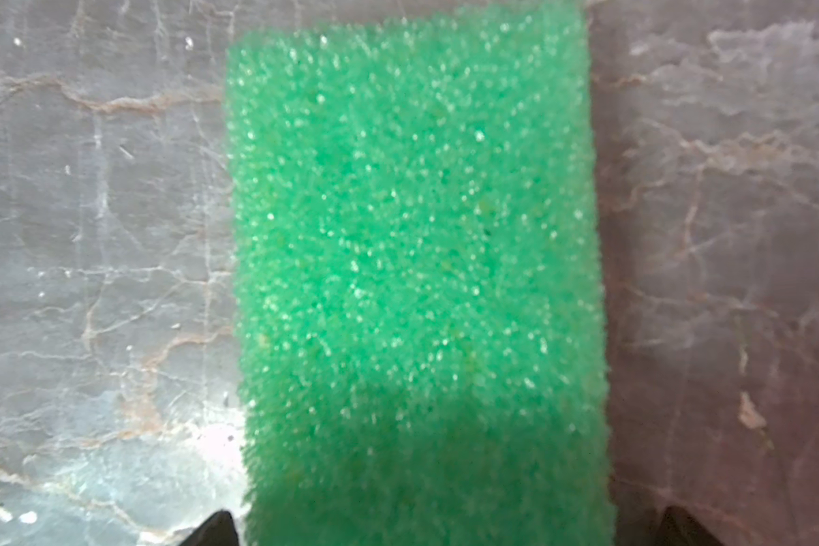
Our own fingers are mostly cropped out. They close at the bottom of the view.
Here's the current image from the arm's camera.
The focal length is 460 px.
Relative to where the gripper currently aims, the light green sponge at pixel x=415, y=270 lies 3 mm to the left and 52 mm up.
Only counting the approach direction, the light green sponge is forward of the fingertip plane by 13 mm.
